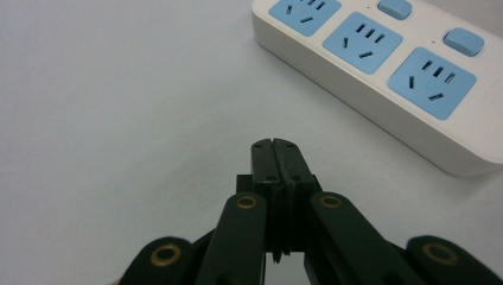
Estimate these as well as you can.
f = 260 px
width of the socket faces? Answer in a sentence. It measures about 3.4 cm.
What's the z-distance of the socket faces from the camera? Tell me briefly. 13.5 cm from the camera.
